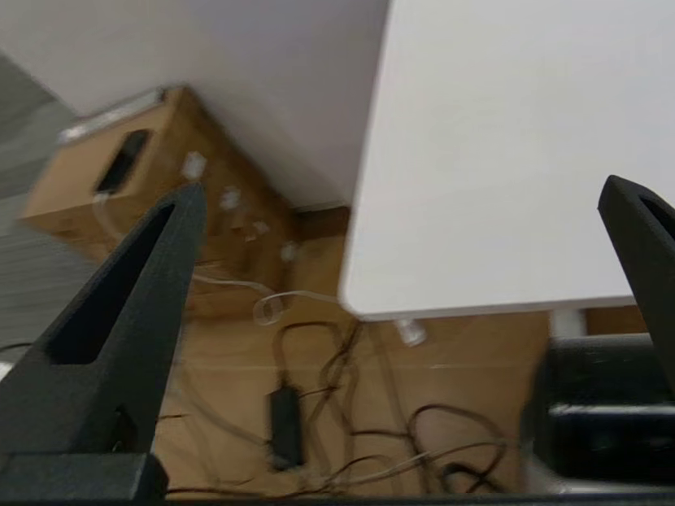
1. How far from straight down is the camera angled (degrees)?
42°
